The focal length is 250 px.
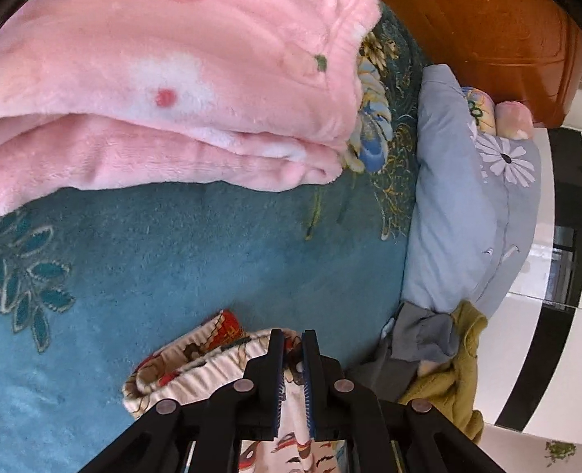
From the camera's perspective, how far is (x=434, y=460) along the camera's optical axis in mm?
36

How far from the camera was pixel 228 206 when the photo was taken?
178 mm

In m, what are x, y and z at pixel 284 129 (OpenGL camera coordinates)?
(-0.003, 0.056, -0.122)

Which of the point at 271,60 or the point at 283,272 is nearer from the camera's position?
the point at 271,60

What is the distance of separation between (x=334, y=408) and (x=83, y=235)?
15.1 centimetres

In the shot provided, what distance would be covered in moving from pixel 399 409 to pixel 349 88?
0.588 feet

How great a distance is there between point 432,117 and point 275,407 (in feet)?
1.647

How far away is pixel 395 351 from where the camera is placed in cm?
35.4

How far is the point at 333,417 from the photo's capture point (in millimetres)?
62

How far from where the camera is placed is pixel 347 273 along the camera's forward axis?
289mm

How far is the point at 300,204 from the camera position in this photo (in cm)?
22.8

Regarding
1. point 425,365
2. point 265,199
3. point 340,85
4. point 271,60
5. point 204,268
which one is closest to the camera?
point 271,60

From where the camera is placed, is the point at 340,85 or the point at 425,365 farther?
the point at 425,365

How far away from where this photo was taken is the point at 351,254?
0.290 m

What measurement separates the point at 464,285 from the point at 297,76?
0.448 metres

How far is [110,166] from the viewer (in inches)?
3.70

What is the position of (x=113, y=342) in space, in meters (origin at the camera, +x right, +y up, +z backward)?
(-0.113, -0.063, -0.119)

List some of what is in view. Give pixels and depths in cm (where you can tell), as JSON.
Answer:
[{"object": "folded pink fleece blanket", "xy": [154, 96], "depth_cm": 6.8}, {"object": "teal floral blanket", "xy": [187, 251], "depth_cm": 15.7}, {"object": "cream printed pyjama trousers", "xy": [285, 461]}, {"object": "pale blue daisy-print pillow", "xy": [456, 195], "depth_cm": 35.6}]
